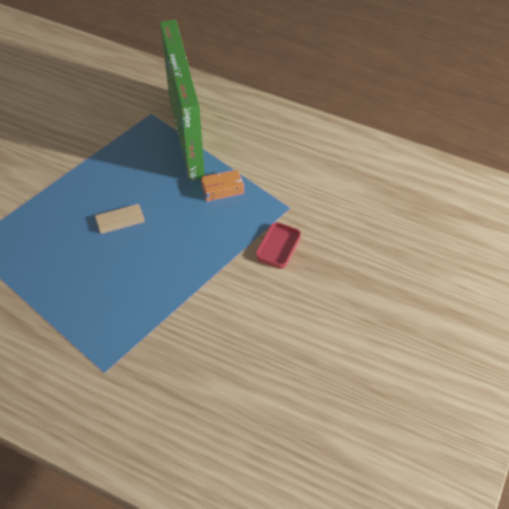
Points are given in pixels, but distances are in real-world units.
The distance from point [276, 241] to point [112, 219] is 25.6 cm.
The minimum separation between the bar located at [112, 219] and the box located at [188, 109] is 9.4 cm.
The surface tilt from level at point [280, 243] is 0 degrees.
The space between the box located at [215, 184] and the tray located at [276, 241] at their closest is 8.2 cm.
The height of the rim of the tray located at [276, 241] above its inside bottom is 0.9 cm.
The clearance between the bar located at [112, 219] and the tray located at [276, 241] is 18.6 cm.
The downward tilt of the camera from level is 54 degrees.
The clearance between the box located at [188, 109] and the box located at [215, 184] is 1.3 cm.
